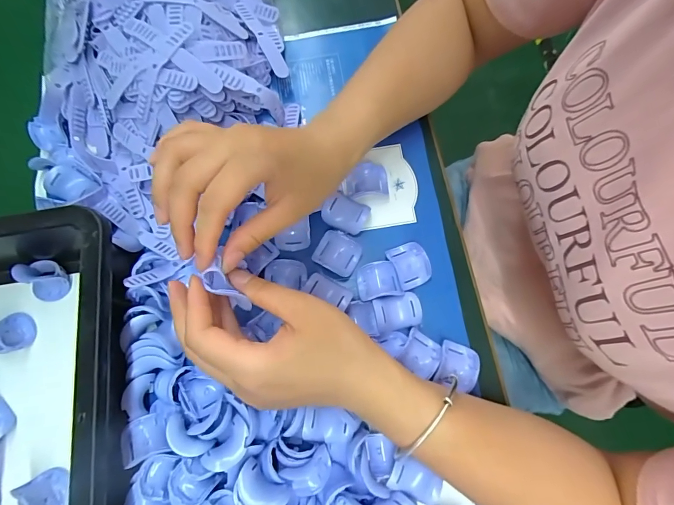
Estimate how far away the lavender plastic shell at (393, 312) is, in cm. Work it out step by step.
Edge pixels: (375, 318), (422, 307)
Physical size ≈ 4.0 cm
Size in the image = √((422 - 375)² + (318 - 307)²) = 48 px
Focal length ≈ 370 px
Distance from the camera = focal length · physical size / size in the image = 370 · 4.0 / 48 = 30.8 cm
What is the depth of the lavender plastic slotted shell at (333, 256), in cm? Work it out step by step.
Edge pixels: (319, 241), (357, 264)
Physical size ≈ 3.9 cm
Size in the image = √((357 - 319)² + (264 - 241)²) = 44 px
Distance from the camera = focal length · physical size / size in the image = 370 · 3.9 / 44 = 32.8 cm
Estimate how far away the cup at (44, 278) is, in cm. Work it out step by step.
Edge pixels: (13, 279), (70, 279)
Physical size ≈ 4.9 cm
Size in the image = 70 - 13 = 57 px
Distance from the camera = focal length · physical size / size in the image = 370 · 4.9 / 57 = 31.8 cm
